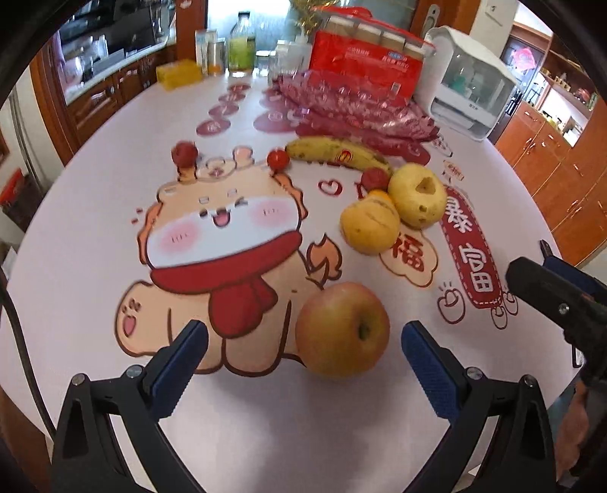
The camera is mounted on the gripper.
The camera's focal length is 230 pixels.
[request] Estimate depth: point (487,231). (in centimeters)
[reply] 28.5 cm or so.
[request] depth of the red-yellow apple near (342,329)
(in centimeters)
[reply] Maybe 12.7 cm.
[request] I want to know how far point (206,206) is from the camera. (in centimeters)
[reply] 22.7 cm from the camera.
[request] What's the depth to point (495,189) (centimeters)?
[reply] Point (495,189) sits about 37.0 cm away.
[request] Tell me if point (344,321) is nearer to the camera than 20 cm. Reply YES or NO.
[reply] YES
[request] How far is the red-yellow apple near (342,329) located from point (495,189) (centimeters)?
[reply] Roughly 51.3 cm.
[request] Is it the case that point (371,125) is closer to the camera than point (328,413)? Reply YES or NO.
[reply] NO
